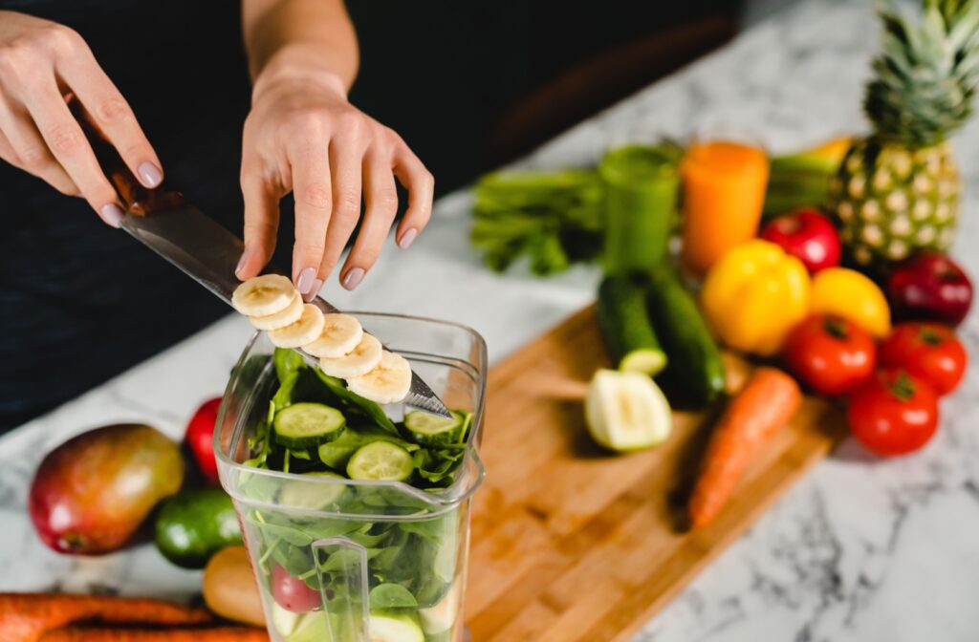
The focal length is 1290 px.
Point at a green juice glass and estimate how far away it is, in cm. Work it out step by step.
Position in the image: (639, 206)
Edges: (631, 272), (644, 146)
Apparent size = √((644 − 631)² + (272 − 146)²) = 127 px
Actual size ≈ 12.3 cm
Distance from the camera = focal length × actual size / apparent size = 1290 × 12.3 / 127 = 124.9 cm
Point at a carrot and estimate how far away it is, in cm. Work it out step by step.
Position in the image: (742, 438)
Edges: (691, 522), (783, 373)
Apparent size = √((783 − 691)² + (522 − 373)²) = 175 px
Actual size ≈ 14.2 cm
Distance from the camera = focal length × actual size / apparent size = 1290 × 14.2 / 175 = 104.7 cm
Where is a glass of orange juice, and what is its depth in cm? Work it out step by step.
Position in the image: (721, 199)
Edges: (699, 274), (736, 141)
Apparent size = √((736 − 699)² + (274 − 141)²) = 138 px
Actual size ≈ 13.5 cm
Distance from the camera = focal length × actual size / apparent size = 1290 × 13.5 / 138 = 126.2 cm
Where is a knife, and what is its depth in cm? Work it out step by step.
Position in the image: (199, 241)
Edges: (73, 109), (448, 417)
Apparent size = √((448 − 73)² + (417 − 109)²) = 485 px
Actual size ≈ 32.5 cm
Distance from the camera = focal length × actual size / apparent size = 1290 × 32.5 / 485 = 86.4 cm
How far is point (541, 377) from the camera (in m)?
1.14
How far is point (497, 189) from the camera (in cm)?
132.5
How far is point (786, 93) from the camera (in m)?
1.60
